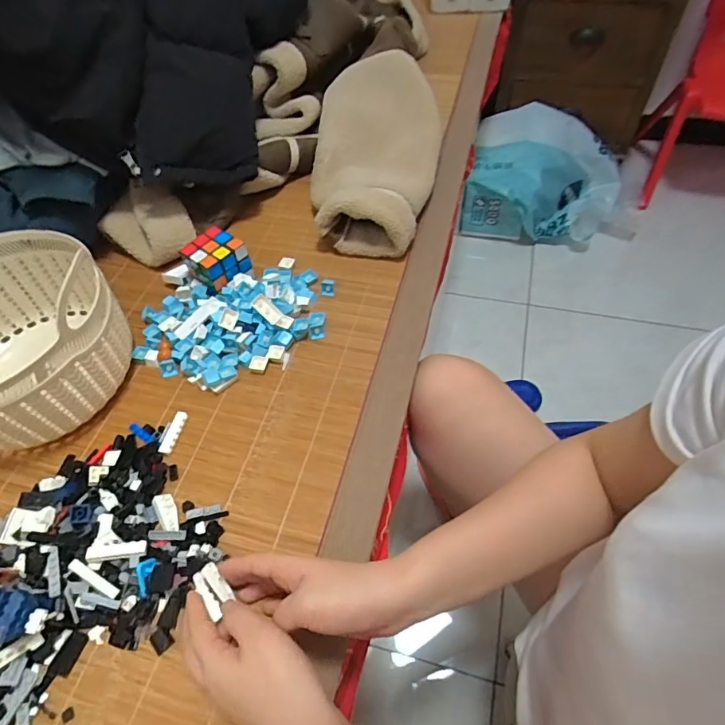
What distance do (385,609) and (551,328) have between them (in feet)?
3.260

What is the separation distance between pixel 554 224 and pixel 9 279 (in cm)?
125.6

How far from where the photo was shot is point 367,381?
53.9 cm

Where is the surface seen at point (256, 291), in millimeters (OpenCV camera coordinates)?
(-130, -86, 596)

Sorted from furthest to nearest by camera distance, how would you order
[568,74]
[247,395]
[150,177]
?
[568,74] → [150,177] → [247,395]

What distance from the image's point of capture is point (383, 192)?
2.085 feet

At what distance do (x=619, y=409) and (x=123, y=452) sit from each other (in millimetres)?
976

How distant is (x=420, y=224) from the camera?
2.200 feet

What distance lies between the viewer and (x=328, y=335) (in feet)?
1.916

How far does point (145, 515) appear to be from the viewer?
18.11 inches

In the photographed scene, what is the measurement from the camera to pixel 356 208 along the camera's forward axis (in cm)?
61.0

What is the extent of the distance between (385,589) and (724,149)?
194.7 cm

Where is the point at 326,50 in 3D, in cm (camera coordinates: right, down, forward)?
(-6.4, -55.4, 86.3)

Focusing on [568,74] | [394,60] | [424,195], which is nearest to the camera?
[424,195]

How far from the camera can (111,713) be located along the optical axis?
1.229 ft

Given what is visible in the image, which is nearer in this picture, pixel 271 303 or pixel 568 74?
pixel 271 303

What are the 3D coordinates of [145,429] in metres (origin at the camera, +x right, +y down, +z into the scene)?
(-0.232, 0.071, 0.518)

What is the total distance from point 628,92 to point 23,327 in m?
1.478

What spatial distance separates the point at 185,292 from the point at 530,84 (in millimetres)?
1157

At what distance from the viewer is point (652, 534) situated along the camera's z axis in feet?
0.904

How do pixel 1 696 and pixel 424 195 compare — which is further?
pixel 424 195

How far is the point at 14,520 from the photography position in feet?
1.492

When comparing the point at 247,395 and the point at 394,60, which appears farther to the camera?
the point at 394,60
